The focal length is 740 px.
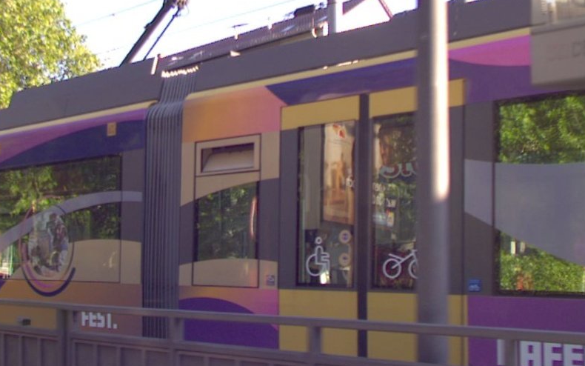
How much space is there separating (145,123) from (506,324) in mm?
3795

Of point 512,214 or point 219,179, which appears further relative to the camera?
point 219,179

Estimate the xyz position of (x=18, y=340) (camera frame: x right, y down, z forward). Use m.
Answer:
(-3.05, 1.69, 7.82)

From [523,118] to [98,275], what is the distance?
428 centimetres

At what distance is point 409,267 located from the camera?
5.38 m

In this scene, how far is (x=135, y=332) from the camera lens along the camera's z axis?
692 cm

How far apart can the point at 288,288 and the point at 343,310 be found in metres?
0.53

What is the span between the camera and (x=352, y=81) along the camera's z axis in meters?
5.72

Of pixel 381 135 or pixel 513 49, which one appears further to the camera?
pixel 381 135

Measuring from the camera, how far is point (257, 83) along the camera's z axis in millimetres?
6287

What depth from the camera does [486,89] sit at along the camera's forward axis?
16.9 ft

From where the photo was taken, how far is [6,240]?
796 cm

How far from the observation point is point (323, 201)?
6.73m

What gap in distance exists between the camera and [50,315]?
7542 millimetres

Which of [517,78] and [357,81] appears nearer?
[517,78]

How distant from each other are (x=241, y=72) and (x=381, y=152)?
2.12m

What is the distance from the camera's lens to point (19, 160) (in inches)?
318

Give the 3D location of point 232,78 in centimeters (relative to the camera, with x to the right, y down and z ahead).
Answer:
(-56, -91, 668)

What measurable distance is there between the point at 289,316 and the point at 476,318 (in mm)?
1505

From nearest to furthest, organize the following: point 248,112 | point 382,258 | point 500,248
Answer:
point 500,248, point 382,258, point 248,112

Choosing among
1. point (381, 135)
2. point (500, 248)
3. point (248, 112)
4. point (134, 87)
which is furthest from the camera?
point (381, 135)

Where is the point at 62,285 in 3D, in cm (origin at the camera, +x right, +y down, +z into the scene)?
(-241, 104, 747)

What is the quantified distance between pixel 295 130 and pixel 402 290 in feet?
5.41
